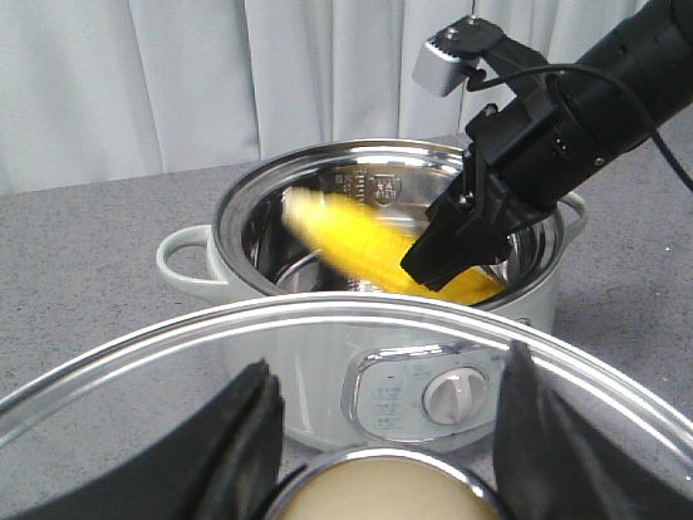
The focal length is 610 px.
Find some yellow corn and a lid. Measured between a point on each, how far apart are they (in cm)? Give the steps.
Yellow corn: at (360, 245), depth ≈ 43.8 cm
Lid: at (88, 415), depth ≈ 43.2 cm
Gap across the image ≈ 22.3 cm
Depth gap = 43.8 - 43.2 = 0.6 cm
Straight-line distance = √(gap across the image² + depth gap²) = √(22.3² + 0.6²) = 22.3 cm
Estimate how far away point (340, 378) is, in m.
0.319
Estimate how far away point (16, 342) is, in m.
0.493
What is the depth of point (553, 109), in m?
0.330
